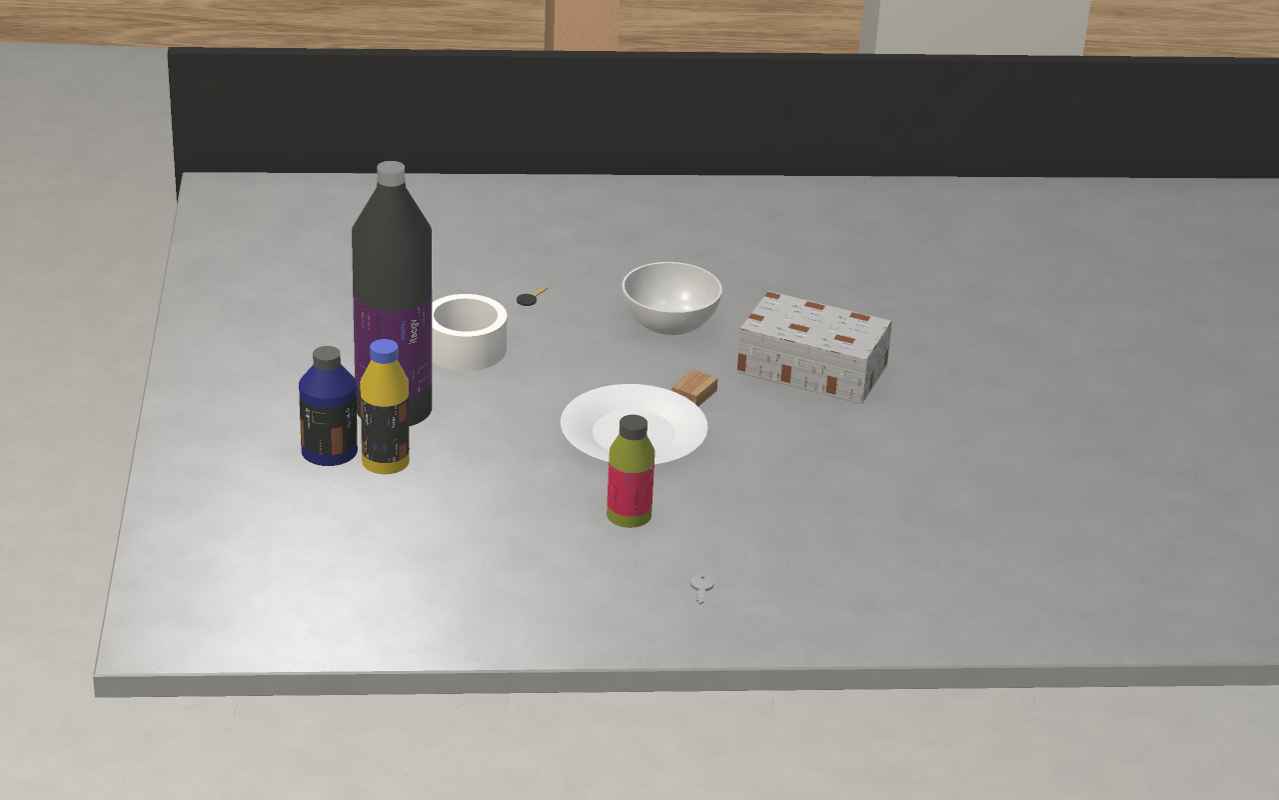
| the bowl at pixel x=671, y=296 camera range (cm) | 313 |
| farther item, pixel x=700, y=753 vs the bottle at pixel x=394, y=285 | pixel x=700, y=753 |
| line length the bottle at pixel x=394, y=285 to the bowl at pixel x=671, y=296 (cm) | 47 |
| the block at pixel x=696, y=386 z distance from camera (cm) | 295 |
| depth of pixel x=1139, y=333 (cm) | 313 |
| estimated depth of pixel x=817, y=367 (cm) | 296 |
